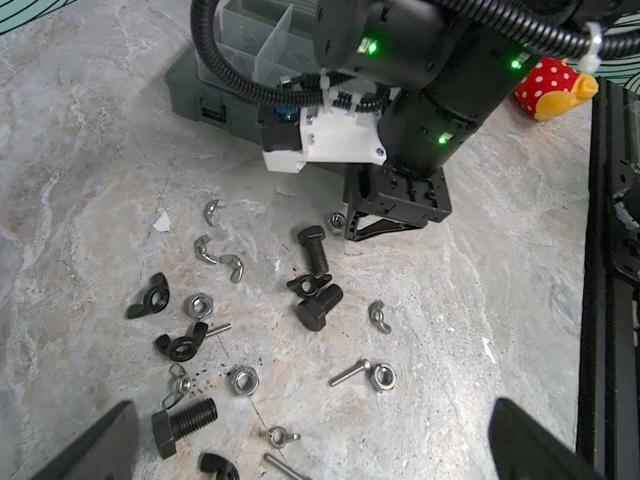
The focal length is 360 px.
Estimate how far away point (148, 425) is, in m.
0.253
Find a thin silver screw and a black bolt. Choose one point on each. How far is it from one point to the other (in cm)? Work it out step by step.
Thin silver screw: pixel (360, 367), depth ~ 29.8 cm
Black bolt: pixel (173, 425), depth ~ 24.5 cm
Offset across the image ~ 13.3 cm
Depth offset = 29.8 - 24.5 = 5.3 cm
Distance = sqrt(offset across the image**2 + depth offset**2) = sqrt(13.3**2 + 5.3**2) = 14.3 cm
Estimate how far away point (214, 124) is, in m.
0.408
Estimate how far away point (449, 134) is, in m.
0.232
